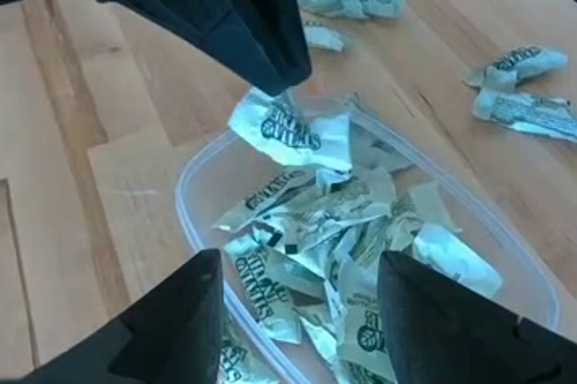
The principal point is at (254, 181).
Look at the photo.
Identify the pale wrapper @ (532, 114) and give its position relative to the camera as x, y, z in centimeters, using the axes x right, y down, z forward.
14.4, -3.5, 27.0

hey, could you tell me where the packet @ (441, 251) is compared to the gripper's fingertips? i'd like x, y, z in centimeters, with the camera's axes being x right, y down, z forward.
5.7, 0.6, 7.7

